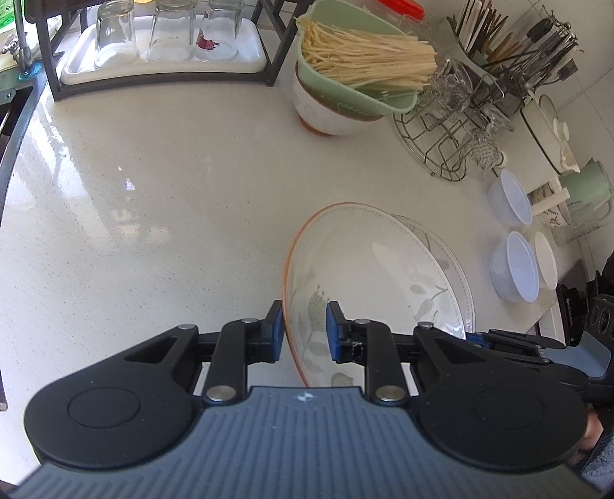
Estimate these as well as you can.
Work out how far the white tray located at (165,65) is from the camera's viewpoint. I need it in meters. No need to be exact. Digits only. 0.26
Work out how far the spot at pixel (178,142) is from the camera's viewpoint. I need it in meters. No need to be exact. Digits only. 0.26
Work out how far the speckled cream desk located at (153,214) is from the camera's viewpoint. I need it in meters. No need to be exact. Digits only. 0.22
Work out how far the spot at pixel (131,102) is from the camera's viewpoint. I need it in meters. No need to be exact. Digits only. 0.25
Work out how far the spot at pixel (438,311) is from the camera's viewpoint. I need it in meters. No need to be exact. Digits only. 0.21
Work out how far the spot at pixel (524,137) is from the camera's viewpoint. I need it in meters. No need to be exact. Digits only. 0.43
